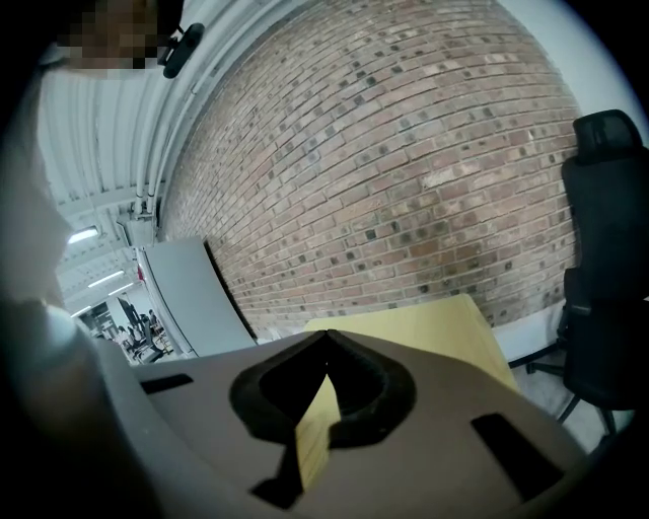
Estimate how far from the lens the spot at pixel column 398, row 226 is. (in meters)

0.559 m

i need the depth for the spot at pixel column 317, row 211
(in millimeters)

679 mm

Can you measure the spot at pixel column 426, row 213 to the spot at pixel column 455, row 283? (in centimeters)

31.9 cm

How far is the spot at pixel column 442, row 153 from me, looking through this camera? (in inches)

15.9 in

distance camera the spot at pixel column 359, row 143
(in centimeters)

51.2 cm

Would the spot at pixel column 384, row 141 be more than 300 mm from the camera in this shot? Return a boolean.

true

